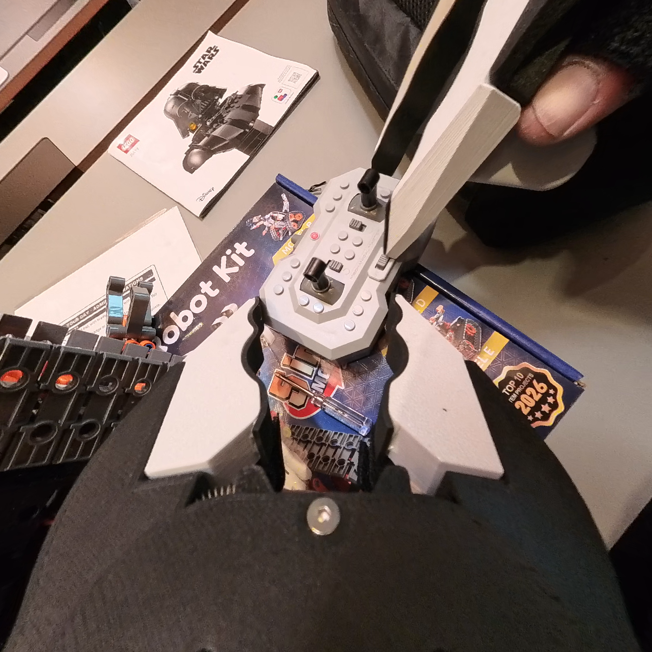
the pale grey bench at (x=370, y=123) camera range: 10 in
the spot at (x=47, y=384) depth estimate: 3 in
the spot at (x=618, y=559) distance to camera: 6 in
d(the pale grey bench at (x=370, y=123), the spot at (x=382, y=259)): 8 in
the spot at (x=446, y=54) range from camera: 5 in
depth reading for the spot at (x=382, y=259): 5 in
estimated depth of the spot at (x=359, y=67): 9 in
